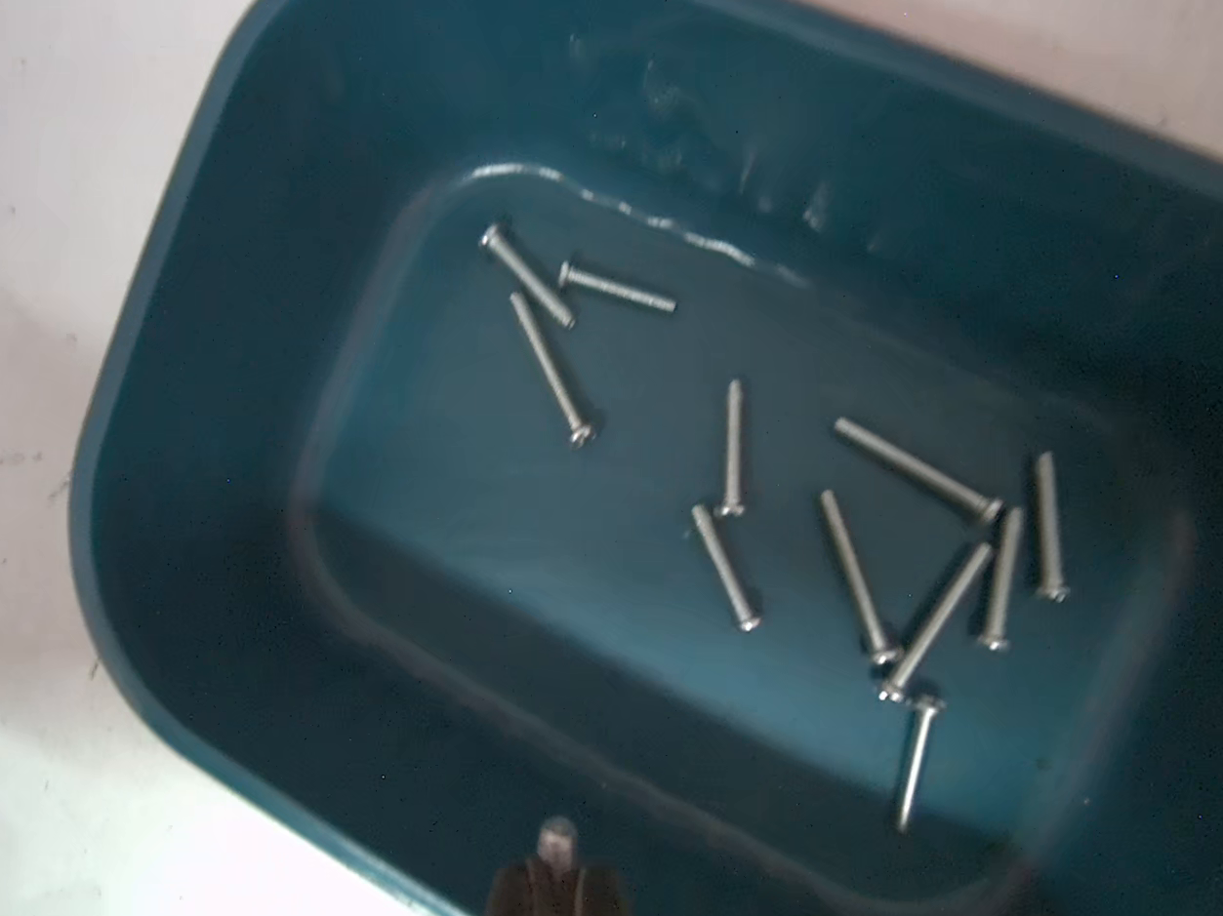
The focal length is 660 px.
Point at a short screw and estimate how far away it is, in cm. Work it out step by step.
Position in the image: (572, 274)
Edge pixels: (558, 272), (674, 300)
Apparent size = sqrt((674 - 558)**2 + (300 - 272)**2) = 119 px
Physical size ~ 3.3 cm
Distance = focal length * physical size / apparent size = 660 * 3.3 / 119 = 18.3 cm
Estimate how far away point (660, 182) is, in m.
0.166
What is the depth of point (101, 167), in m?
0.205
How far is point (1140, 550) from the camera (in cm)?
16.1
